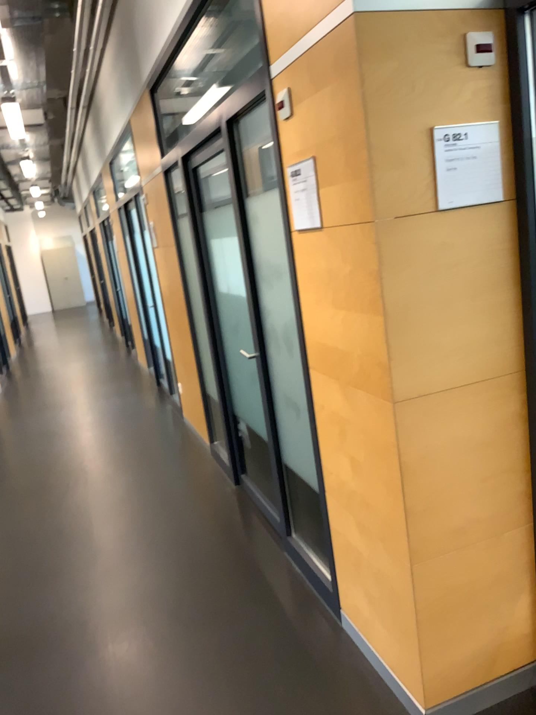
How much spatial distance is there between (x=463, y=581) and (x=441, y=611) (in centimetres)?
12

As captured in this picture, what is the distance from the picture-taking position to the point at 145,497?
387cm

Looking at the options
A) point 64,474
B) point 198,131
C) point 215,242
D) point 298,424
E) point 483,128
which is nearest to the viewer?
point 483,128

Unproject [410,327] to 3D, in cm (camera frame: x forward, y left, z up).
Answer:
(165, -40, 6)

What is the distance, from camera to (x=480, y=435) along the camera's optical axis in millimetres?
1787

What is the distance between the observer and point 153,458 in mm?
4555

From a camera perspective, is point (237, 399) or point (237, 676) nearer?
point (237, 676)

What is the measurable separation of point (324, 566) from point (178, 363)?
2.39 m

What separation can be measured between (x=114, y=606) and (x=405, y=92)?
2.43 meters

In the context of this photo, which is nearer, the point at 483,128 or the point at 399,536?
the point at 483,128

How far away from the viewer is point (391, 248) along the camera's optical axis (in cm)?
160

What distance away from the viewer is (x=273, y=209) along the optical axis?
7.76ft

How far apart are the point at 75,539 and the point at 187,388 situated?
1505mm

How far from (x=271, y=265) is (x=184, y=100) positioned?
2.78 meters

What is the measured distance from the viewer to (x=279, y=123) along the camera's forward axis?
6.63ft

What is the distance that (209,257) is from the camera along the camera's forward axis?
3531 mm

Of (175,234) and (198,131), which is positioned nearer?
(198,131)

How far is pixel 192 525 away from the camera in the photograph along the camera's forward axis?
3410 mm

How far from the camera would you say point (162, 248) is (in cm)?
453

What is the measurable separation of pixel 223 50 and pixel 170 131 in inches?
28.1

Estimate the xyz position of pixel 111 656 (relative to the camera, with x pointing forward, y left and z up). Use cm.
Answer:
(240, 62, -123)

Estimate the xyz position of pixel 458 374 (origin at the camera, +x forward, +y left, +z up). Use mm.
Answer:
(1729, -552, -71)

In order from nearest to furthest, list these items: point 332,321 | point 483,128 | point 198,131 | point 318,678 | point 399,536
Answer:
point 483,128 → point 399,536 → point 332,321 → point 318,678 → point 198,131
